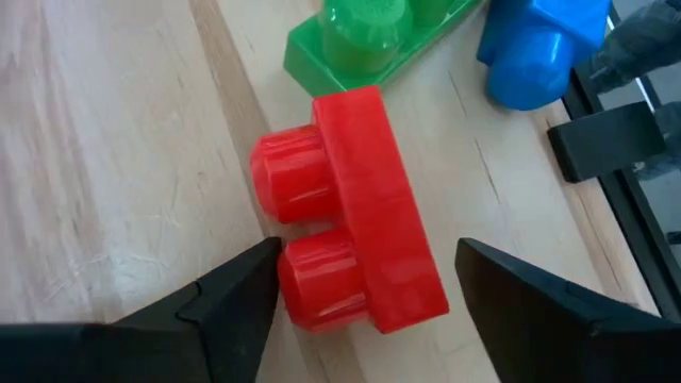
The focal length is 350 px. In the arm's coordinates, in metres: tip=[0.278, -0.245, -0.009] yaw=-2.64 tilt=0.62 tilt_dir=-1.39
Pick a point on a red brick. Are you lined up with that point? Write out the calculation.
Red brick: at (366, 192)
Where the gripper would land if lowered vertically: (374, 254)
Gap right in the picture ≈ -0.011 m
Gap up in the picture ≈ 0.013 m
Picture right, in the arm's axes = (cos(yaw), sin(yaw)) = (cos(-2.64), sin(-2.64)) = (-0.877, -0.481)
Picture up, in the arm's axes = (-sin(yaw), cos(yaw)) = (0.481, -0.877)
Move = gap right × picture right + gap up × picture up = -0.011 × (-0.877, -0.481) + 0.013 × (0.481, -0.877) = (0.016, -0.006) m
Goal = tip + move = (0.278, -0.245) + (0.016, -0.006) = (0.294, -0.251) m
Distance to move = √(0.016² + (-0.006)²) = 0.017 m
Lined up (within 0.02 m)? 0.017 < 0.02, so yes
